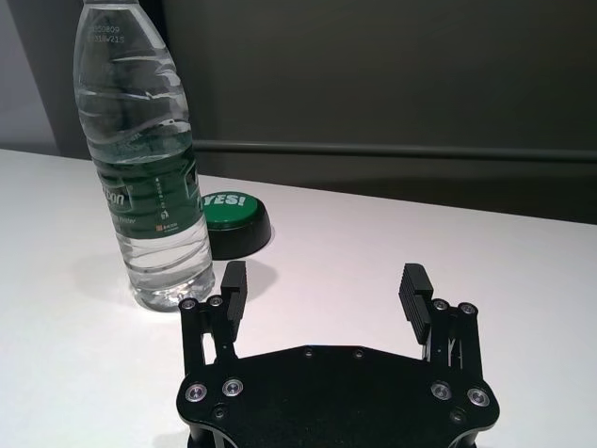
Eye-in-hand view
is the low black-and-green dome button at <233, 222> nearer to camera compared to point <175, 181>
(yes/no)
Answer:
no
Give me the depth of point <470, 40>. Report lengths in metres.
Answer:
0.738 m
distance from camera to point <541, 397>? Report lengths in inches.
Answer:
8.4 in
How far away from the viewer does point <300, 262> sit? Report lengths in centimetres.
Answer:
33.5 cm
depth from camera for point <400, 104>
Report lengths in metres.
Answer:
0.822 m
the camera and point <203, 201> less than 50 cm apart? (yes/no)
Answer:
yes
